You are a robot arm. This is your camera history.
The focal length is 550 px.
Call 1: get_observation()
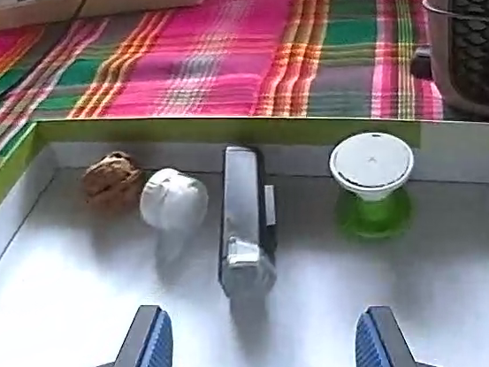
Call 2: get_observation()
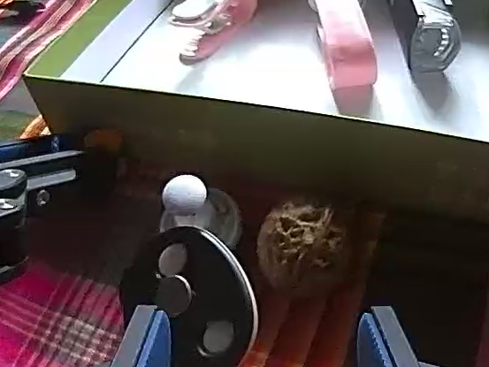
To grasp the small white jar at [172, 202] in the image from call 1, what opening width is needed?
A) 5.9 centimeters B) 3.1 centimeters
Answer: B
